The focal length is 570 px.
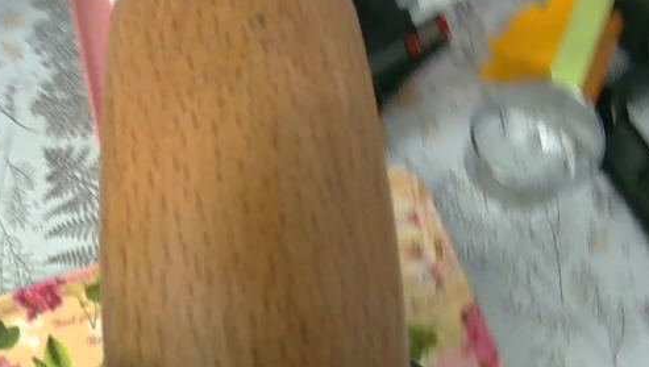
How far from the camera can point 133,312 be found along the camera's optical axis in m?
0.055

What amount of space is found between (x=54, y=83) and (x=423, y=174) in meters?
0.265

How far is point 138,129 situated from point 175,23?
13mm

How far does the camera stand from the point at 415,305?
322 millimetres

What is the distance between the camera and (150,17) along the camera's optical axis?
0.065m

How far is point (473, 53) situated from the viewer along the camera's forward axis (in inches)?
15.44

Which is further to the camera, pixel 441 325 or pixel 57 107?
pixel 57 107

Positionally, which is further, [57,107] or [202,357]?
[57,107]

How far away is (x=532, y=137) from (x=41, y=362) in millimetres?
327

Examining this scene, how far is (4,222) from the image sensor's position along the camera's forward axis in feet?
1.169

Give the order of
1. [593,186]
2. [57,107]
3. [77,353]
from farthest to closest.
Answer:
1. [57,107]
2. [593,186]
3. [77,353]

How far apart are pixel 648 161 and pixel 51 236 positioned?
358 mm

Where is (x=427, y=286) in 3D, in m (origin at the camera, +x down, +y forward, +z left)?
(0.058, 0.325, -0.057)

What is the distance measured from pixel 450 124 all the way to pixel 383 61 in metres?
0.121

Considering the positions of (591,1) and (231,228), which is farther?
(591,1)

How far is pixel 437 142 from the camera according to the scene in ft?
1.205

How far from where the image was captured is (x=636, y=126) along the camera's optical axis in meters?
0.341

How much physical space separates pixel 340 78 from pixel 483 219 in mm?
297

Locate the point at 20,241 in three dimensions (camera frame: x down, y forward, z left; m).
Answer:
(0.037, 0.351, 0.198)

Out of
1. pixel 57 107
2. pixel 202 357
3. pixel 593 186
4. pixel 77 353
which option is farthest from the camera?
pixel 57 107

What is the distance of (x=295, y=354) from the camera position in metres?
0.052

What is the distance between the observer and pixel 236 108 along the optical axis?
5.9cm

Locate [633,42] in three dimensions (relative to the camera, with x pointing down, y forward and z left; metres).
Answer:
(-0.082, 0.357, -0.180)
